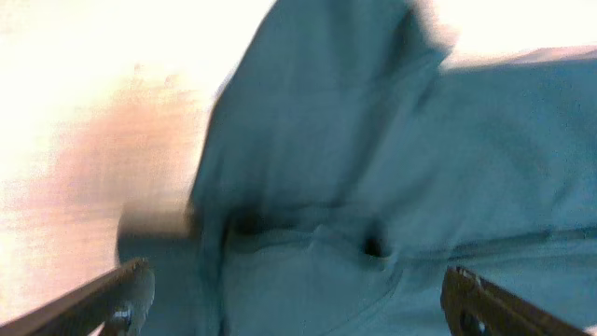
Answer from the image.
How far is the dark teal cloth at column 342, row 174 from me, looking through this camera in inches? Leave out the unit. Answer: 10
